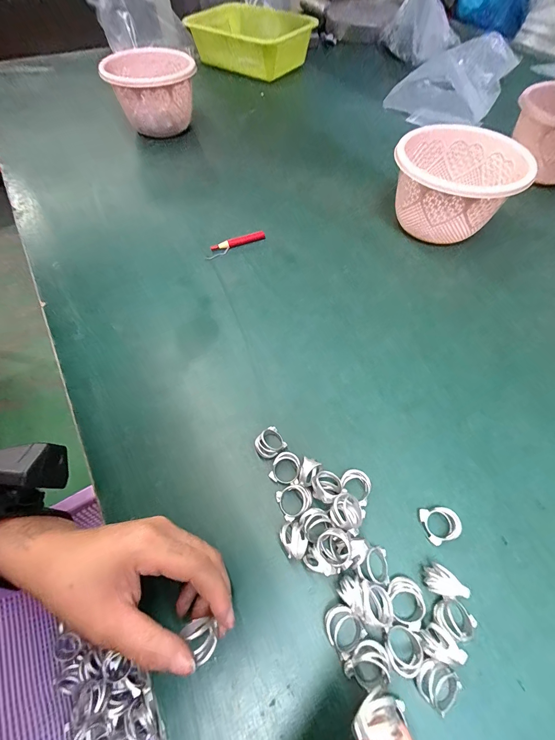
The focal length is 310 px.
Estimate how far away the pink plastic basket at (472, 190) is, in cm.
39.8
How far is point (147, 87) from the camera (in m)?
0.50
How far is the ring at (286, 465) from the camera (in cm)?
24.9
